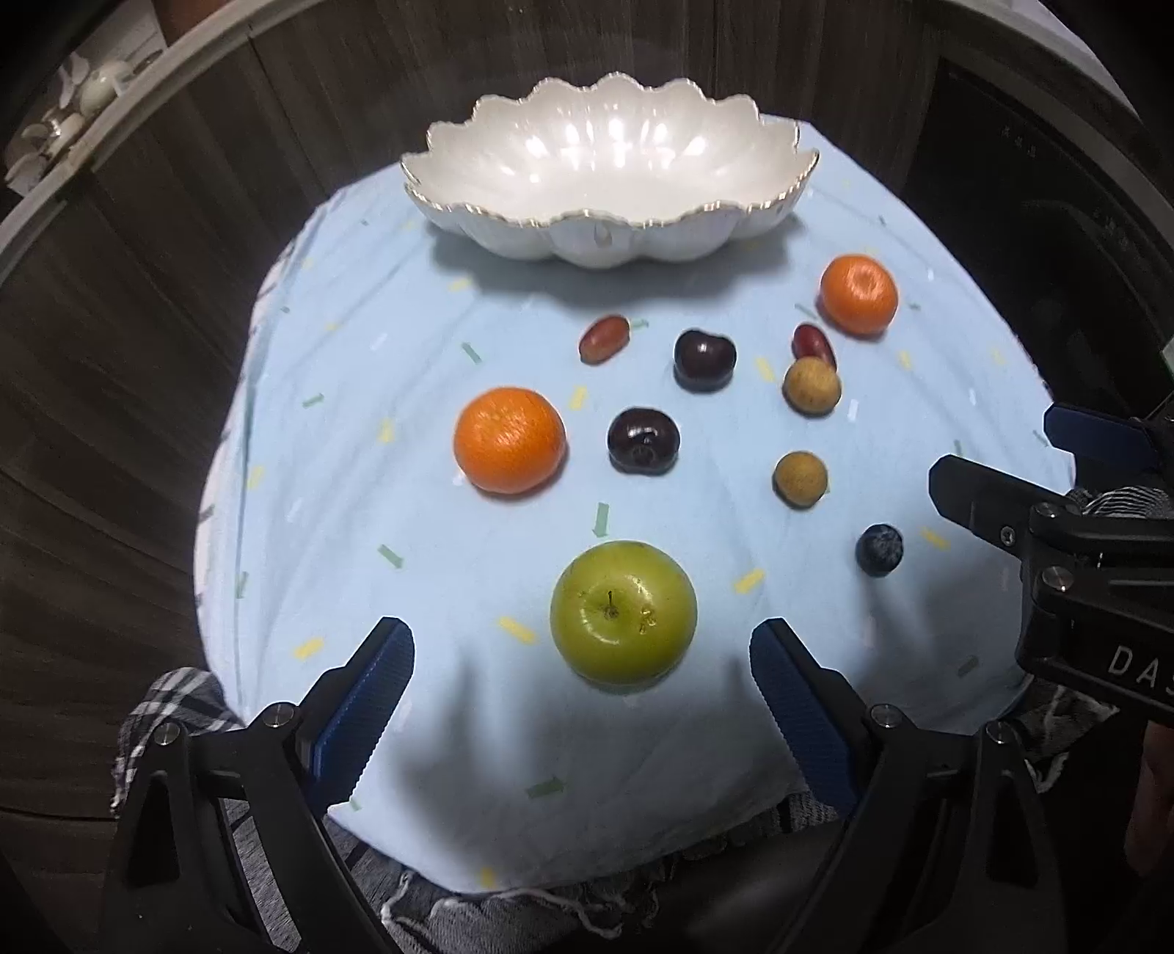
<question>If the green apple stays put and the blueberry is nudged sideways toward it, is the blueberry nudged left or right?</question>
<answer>left</answer>
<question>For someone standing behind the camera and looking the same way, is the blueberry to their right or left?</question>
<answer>right</answer>
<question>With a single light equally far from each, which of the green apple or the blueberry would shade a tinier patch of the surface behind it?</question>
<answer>the blueberry</answer>
